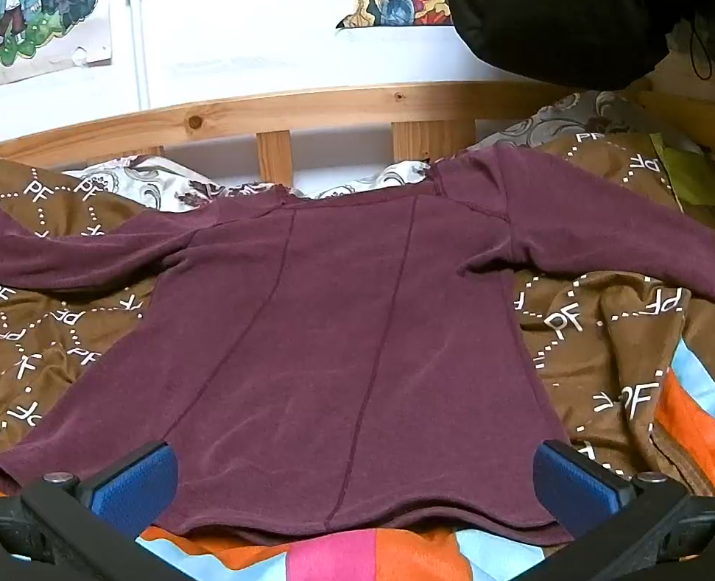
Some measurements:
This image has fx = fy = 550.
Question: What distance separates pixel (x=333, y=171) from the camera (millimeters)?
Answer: 793 mm

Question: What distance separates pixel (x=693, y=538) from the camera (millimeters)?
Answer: 74 mm

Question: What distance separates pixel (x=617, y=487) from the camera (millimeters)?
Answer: 88 mm

